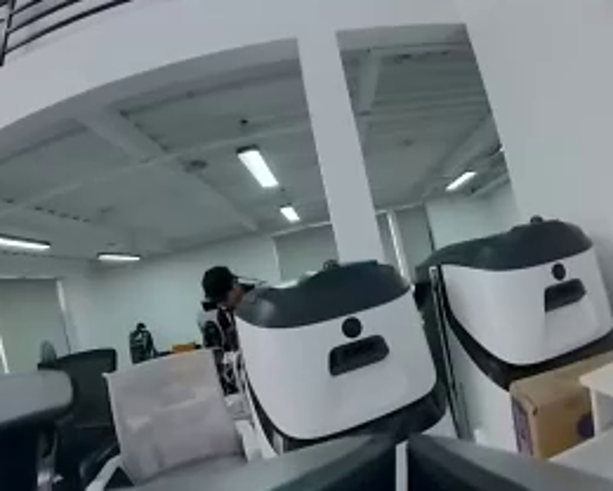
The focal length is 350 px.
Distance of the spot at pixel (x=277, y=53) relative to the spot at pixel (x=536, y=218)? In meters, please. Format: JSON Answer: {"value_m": 1.68}
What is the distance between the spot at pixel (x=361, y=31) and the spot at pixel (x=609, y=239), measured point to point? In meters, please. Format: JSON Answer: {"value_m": 1.68}
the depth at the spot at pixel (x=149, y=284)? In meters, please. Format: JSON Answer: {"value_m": 6.08}
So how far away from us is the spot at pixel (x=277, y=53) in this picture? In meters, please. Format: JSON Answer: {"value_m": 1.96}
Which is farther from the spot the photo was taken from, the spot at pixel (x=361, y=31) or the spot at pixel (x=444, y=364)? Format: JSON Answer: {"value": "spot at pixel (x=361, y=31)"}
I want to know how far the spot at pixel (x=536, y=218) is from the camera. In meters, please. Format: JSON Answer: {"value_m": 0.97}
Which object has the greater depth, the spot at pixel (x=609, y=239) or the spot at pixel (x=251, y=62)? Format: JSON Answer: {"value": "spot at pixel (x=251, y=62)"}
